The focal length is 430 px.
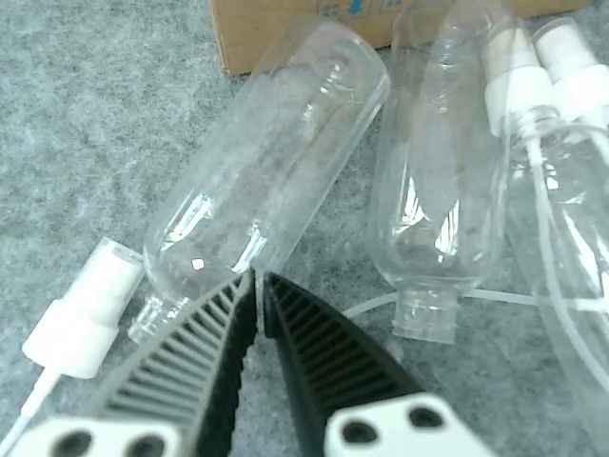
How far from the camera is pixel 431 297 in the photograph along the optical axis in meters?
0.15

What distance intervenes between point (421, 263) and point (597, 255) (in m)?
0.07

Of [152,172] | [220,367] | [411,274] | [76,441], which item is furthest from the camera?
[152,172]

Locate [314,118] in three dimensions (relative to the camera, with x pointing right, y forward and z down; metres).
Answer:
(0.004, 0.159, -0.041)

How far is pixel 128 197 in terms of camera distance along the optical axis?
172mm

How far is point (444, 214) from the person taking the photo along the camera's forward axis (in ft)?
0.47

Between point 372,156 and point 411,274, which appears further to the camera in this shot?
point 372,156

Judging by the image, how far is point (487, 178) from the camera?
150mm

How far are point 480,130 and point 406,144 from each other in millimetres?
27

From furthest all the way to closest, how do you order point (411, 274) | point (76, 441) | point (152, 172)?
point (152, 172)
point (411, 274)
point (76, 441)

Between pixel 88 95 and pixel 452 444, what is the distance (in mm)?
188

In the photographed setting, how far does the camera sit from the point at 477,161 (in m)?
0.15

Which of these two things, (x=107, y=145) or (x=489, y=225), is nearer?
(x=489, y=225)

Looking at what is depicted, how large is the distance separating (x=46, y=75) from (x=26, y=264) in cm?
8.4

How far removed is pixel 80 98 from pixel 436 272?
162 mm

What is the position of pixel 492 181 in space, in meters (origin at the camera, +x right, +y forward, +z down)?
(0.066, 0.151, -0.017)

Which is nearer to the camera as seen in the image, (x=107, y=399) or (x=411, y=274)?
(x=107, y=399)

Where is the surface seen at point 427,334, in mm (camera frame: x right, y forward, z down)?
(43, 148, 36)

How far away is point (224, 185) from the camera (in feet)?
0.50

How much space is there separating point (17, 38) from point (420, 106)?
18.1 cm

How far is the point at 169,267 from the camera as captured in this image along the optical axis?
0.483 feet

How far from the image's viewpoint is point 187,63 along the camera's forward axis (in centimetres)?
19.0

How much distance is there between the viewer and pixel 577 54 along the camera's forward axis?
0.19 metres
